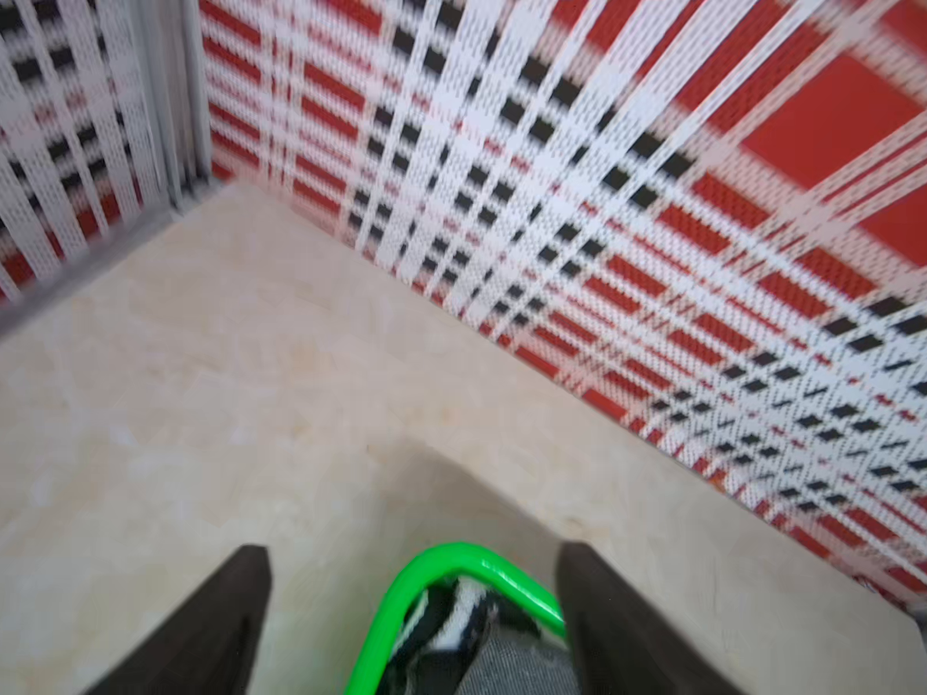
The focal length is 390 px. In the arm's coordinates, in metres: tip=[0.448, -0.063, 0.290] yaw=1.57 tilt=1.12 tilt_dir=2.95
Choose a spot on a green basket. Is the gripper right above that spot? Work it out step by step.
Green basket: pixel (451, 552)
Spot straight below the gripper: (282, 617)
Error right in the picture ~ 0.102 m
Error up in the picture ~ 0.034 m
Picture right, in the arm's axes = (cos(yaw), sin(yaw)) = (cos(1.57), sin(1.57)) = (0.001, 1.000)
Picture up, in the arm's axes = (-sin(yaw), cos(yaw)) = (-1.000, 0.001)
Move = error right * picture right + error up * picture up = 0.102 * (0.001, 1.000) + 0.034 * (-1.000, 0.001) = (-0.034, 0.102) m
Target = tip + move = (0.448, -0.063) + (-0.034, 0.102) = (0.414, 0.039) m
Length of the move = sqrt((-0.034)**2 + 0.102**2) = 0.108 m
Lined up (within 0.02 m)? 0.108 >= 0.02, so no
